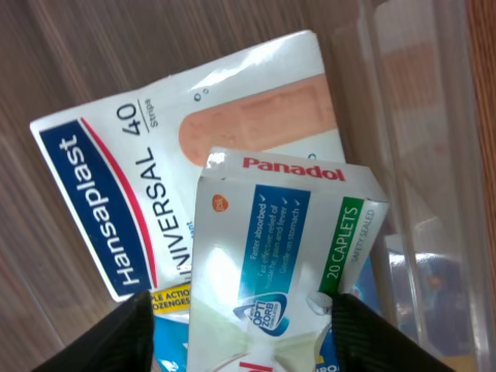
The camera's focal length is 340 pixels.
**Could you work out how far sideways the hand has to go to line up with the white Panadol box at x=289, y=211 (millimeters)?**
Right: 10mm.

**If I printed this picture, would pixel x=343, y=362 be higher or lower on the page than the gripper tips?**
Lower.

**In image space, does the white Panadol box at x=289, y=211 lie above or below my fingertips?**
Above.

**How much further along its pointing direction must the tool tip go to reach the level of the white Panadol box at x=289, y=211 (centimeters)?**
0.5cm.

